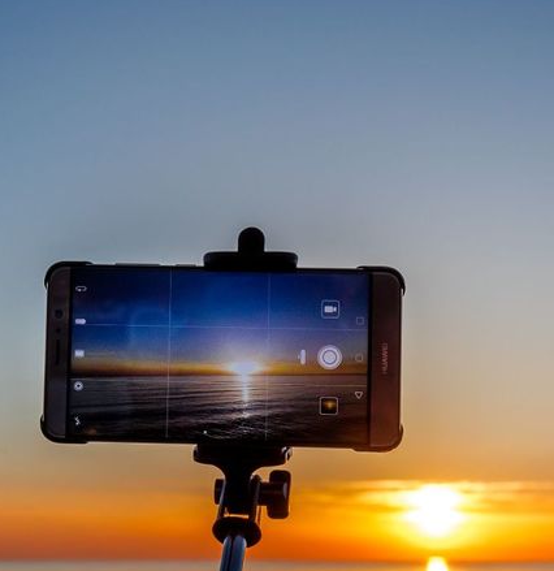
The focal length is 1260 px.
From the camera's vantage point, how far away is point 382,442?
2984 mm

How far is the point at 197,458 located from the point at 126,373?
28 centimetres

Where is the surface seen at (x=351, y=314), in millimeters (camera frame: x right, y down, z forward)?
(178, 69, 3009)

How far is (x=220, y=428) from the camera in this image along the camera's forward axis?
2864mm

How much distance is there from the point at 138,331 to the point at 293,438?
0.46m

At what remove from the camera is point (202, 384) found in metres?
2.92

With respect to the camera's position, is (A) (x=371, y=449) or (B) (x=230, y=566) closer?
(B) (x=230, y=566)

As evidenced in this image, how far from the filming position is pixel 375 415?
3.00 meters

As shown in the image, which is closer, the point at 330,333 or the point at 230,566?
the point at 230,566

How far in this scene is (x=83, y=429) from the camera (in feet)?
9.75

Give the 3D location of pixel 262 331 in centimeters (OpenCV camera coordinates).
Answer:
(-3, 10, 288)

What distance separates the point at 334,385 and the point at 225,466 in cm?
32

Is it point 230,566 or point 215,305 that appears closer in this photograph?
point 230,566

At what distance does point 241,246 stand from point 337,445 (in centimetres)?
51

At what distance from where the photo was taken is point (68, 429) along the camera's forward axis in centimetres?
298

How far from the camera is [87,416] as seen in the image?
2.97 meters

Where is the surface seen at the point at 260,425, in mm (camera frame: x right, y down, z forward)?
(-37, 320, 2873)

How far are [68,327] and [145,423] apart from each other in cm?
32

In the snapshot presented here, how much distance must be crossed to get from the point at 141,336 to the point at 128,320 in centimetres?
6

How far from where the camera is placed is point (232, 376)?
291 centimetres

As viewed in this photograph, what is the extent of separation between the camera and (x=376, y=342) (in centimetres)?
306
